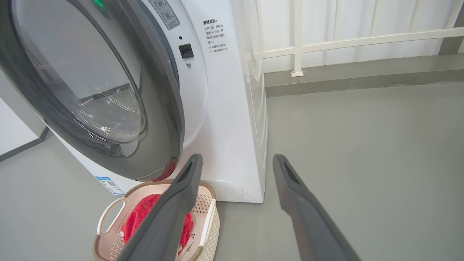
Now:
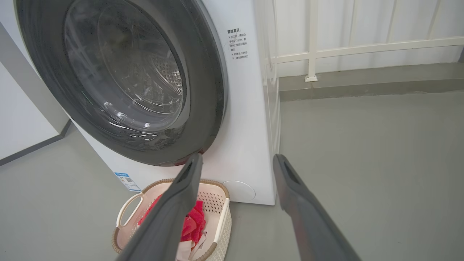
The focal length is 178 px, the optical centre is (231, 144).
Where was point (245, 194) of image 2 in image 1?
[232, 193]
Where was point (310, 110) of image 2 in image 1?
[297, 105]
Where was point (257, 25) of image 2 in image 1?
[235, 15]
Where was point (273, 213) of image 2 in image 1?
[263, 211]
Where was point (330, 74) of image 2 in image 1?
[316, 69]
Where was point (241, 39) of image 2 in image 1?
[218, 31]
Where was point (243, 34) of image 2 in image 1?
[219, 25]
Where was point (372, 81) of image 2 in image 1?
[356, 75]
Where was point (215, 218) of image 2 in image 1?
[202, 219]
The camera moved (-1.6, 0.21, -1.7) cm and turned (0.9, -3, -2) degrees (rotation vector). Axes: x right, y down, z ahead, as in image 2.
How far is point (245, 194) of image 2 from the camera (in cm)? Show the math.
Same point in image 1: (232, 193)
Lens distortion: small
Corrected for the turn = (232, 193) rotated by (-0.9, 3, 2) degrees = (240, 196)
Parallax in x = 240 − 245 = -5 px, too small to triangulate
Estimated depth ≈ 55.7 cm
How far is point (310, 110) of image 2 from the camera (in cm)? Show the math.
Same point in image 1: (297, 105)
Lens distortion: small
Corrected for the turn = (297, 105) rotated by (-0.9, 3, 2) degrees = (309, 110)
Parallax in x = 309 − 310 = -1 px, too small to triangulate
Estimated depth ≈ 103.6 cm
